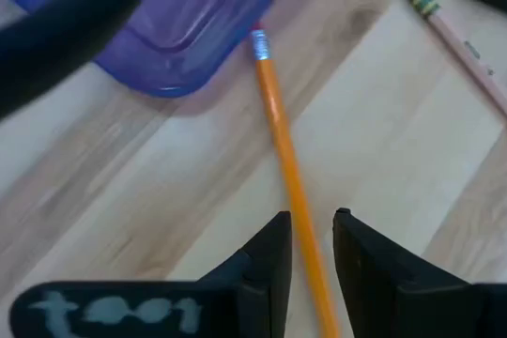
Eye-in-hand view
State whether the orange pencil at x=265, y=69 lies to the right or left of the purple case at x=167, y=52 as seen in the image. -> right
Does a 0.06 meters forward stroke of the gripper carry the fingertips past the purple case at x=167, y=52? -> yes
